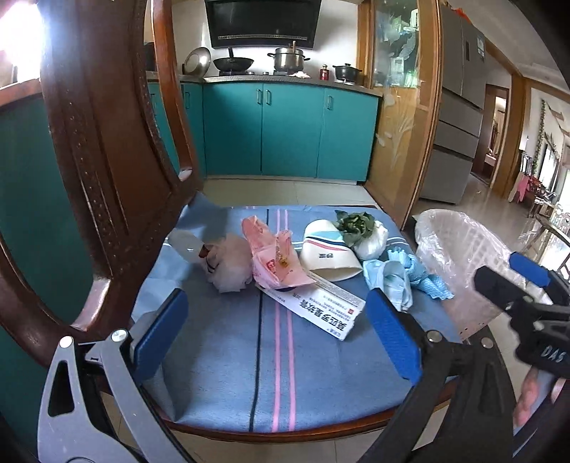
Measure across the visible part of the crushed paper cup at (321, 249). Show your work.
Real size ≈ 9.6 cm
Endpoints: (306, 226), (342, 280)
Size in the image = √((342 - 306)² + (280 - 226)²) = 65 px
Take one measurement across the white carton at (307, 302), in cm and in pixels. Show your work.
Real size ≈ 5.2 cm
Endpoints: (300, 316), (322, 278)
Size in the image = √((322 - 300)² + (316 - 278)²) = 44 px
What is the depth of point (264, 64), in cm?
142.5
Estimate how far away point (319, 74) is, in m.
1.559
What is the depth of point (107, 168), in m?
0.161
